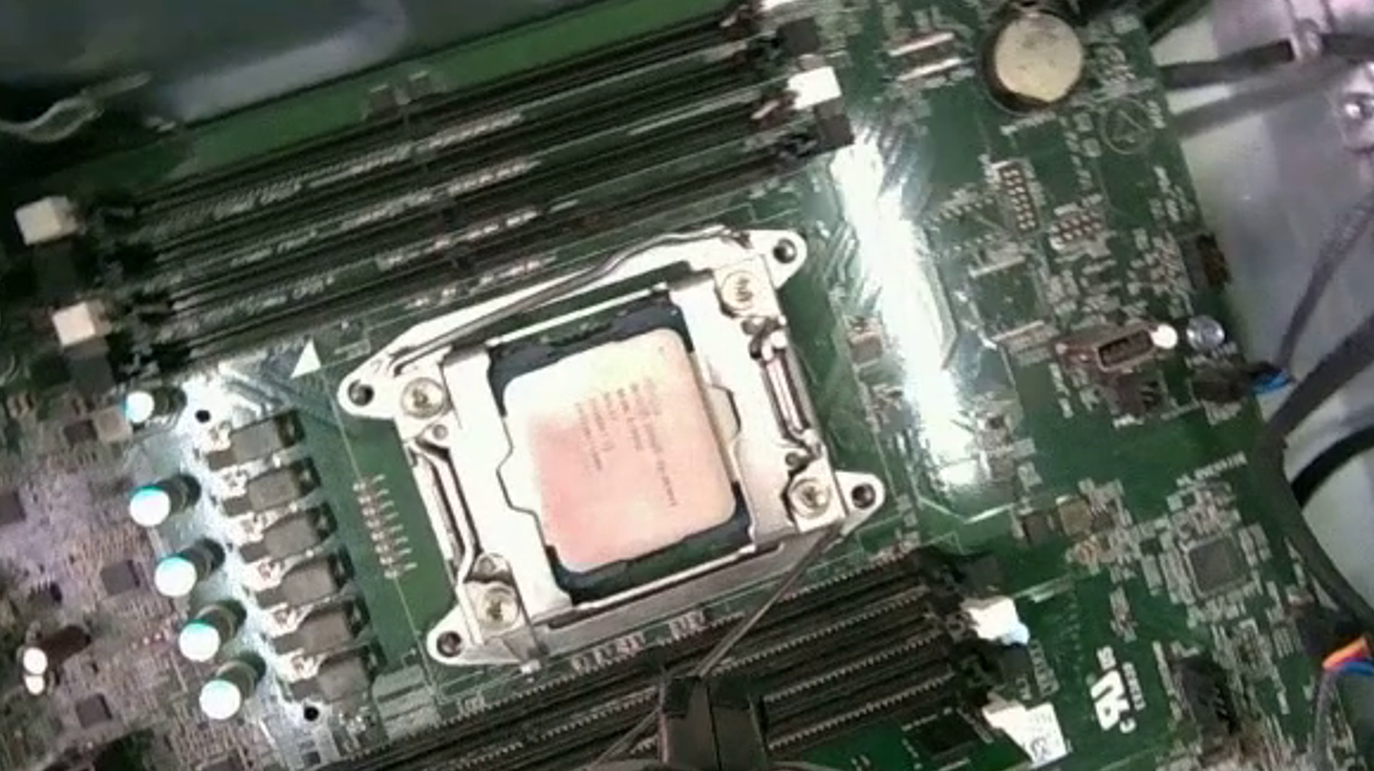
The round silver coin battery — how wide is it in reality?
I'd estimate 23 millimeters.
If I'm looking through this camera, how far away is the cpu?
Roughly 195 millimeters.
